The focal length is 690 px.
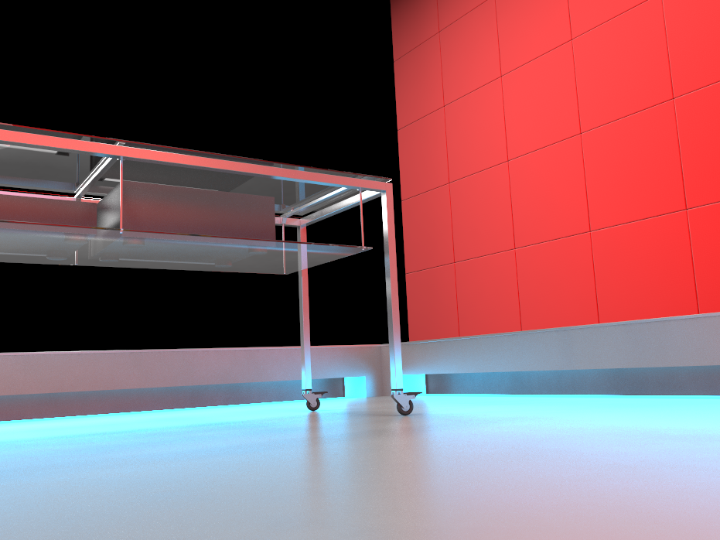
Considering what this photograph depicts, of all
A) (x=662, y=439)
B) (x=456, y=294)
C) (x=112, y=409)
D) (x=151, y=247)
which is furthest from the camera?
(x=456, y=294)

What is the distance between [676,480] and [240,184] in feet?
4.97

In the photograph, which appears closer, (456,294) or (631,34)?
(631,34)

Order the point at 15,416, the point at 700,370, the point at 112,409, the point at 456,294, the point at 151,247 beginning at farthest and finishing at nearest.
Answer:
the point at 456,294 > the point at 112,409 > the point at 15,416 > the point at 700,370 > the point at 151,247

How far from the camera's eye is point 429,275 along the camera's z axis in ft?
14.3

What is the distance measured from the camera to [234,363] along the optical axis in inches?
117

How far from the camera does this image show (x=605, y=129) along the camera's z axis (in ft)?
10.9

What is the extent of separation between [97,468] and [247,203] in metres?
0.99

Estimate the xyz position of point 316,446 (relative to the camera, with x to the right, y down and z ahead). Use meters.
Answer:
(-0.08, 0.32, 1.26)

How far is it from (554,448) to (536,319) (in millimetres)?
2629

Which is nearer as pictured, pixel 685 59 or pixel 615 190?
pixel 685 59

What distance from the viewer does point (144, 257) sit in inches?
76.1

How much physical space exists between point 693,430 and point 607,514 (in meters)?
0.74

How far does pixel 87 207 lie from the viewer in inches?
66.3

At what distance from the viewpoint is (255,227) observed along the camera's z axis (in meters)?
1.93

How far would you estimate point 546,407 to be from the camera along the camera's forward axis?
6.63 feet

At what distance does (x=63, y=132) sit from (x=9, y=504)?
0.98 m

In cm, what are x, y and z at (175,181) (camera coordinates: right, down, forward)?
(-52, -25, 194)

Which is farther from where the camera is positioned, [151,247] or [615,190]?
[615,190]

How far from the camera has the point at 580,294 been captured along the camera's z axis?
3391 mm

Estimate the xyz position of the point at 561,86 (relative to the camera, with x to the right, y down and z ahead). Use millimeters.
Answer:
(1043, -950, 3544)

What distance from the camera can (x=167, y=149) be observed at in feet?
5.48

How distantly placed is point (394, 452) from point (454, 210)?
10.5 feet
